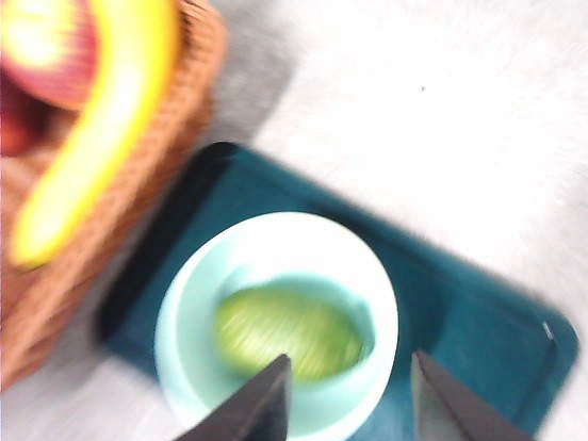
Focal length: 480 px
side offset from the jaws to the wicker basket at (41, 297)	16.5 cm left.
approach-axis distance from the jaw tips to the teal bowl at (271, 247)	14.2 cm.
remaining gripper advance to the wicker basket	12.8 cm.
the teal bowl lateral side relative to the gripper	Left.
